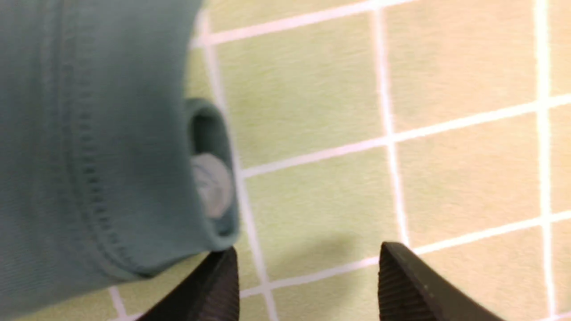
point (266, 281) camera depth: 5 inches
line length point (539, 179) to point (266, 281): 4 inches
point (554, 258) distance to camera: 6 inches
point (419, 189) camera distance: 5 inches
camera-to-point (247, 169) distance: 5 inches
point (487, 244) distance to camera: 6 inches
